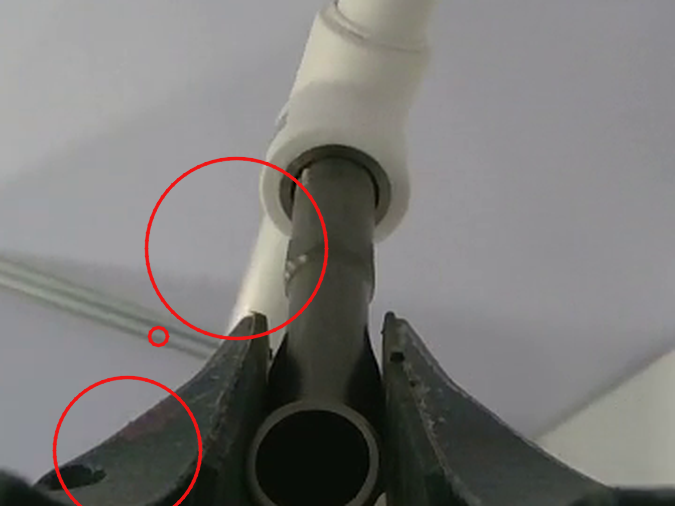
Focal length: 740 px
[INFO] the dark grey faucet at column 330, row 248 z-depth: 0.148 m
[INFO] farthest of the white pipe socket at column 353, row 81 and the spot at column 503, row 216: the spot at column 503, row 216
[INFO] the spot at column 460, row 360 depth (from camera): 0.898 m
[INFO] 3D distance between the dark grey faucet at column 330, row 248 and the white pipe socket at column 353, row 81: 0.051 m
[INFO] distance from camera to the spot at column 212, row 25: 0.567 m
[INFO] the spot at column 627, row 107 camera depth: 0.533 m
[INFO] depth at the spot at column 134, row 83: 0.637 m
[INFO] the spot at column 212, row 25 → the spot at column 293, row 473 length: 0.511 m
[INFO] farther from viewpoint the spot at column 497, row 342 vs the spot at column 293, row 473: the spot at column 497, row 342
